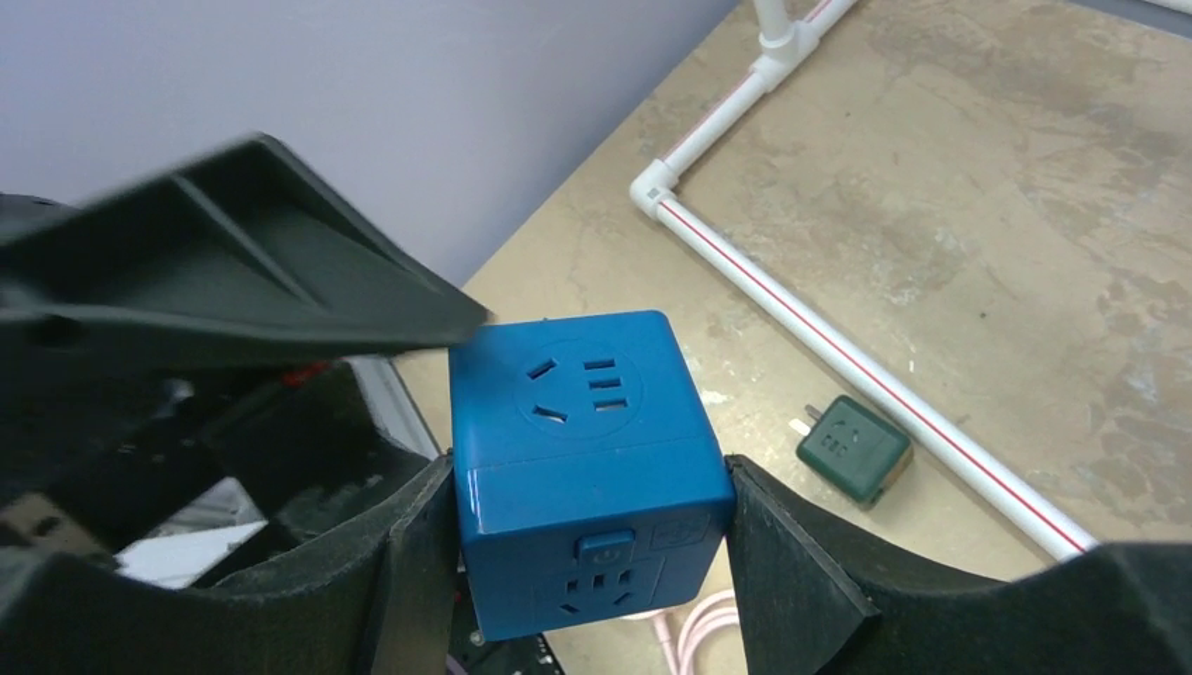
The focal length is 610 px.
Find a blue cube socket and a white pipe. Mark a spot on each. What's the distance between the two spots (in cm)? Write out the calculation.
Blue cube socket: pixel (593, 485), depth ≈ 12.6 cm
White pipe: pixel (991, 478), depth ≈ 40.0 cm
Offset in the image plane ≈ 26.4 cm
Depth offset = 40.0 − 12.6 = 27.4 cm
Distance = √(offset in the image plane² + depth offset²) = √(26.4² + 27.4²) = 38.0 cm
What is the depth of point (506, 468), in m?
0.128
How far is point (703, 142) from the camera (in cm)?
61.3
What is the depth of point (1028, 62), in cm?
51.1
